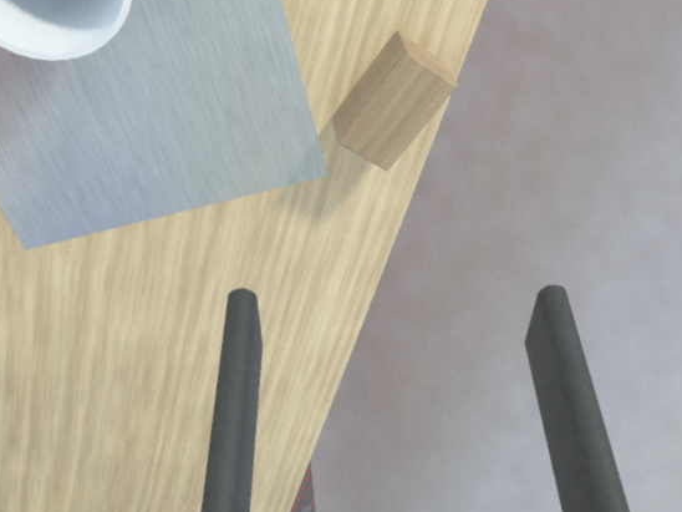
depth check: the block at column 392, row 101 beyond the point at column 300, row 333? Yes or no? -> no
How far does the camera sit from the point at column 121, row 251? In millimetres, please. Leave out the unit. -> 512
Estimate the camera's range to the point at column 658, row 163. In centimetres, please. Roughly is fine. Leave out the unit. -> 63
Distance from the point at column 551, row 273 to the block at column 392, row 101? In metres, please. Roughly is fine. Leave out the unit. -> 0.40
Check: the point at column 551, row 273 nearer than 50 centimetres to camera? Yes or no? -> no
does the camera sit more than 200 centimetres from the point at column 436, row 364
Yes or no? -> no
